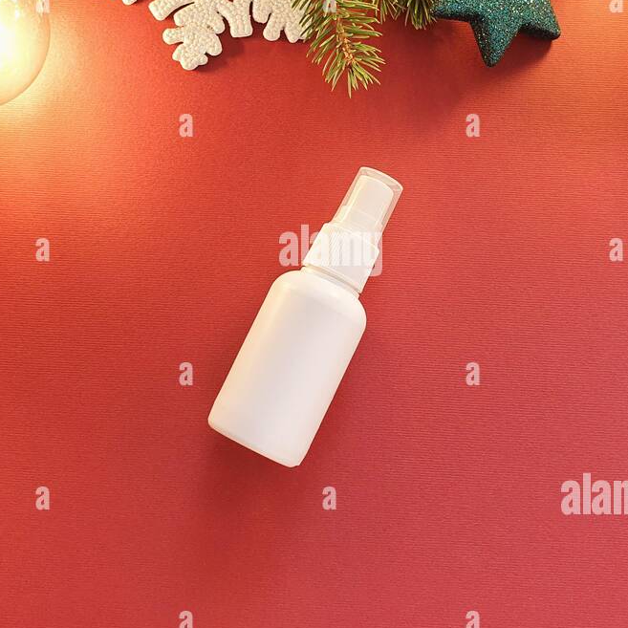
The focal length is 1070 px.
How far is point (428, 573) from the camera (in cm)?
40.8
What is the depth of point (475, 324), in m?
0.411
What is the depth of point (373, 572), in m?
0.408
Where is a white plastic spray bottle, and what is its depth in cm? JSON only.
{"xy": [307, 333], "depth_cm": 37.7}
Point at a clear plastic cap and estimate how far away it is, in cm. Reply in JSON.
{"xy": [356, 229], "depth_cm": 38.0}
